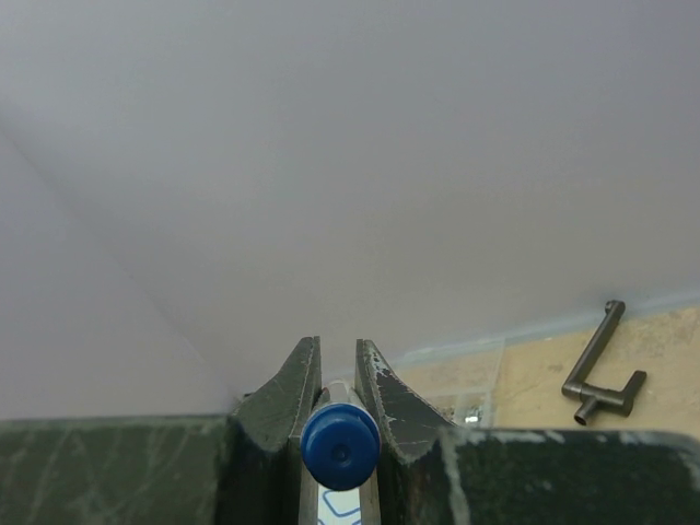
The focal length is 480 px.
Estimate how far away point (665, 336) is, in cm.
68.6
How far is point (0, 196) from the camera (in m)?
0.855
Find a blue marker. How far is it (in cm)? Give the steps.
Position in the image: (339, 443)
Opposite edges: (319, 482), (362, 406)
Apparent span = sqrt((362 - 319)**2 + (482 - 406)**2) = 87 px
Real span ~ 1.4 cm
Distance from the camera = focal length * real span / apparent span = 480 * 1.4 / 87 = 7.7 cm
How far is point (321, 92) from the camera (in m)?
0.692
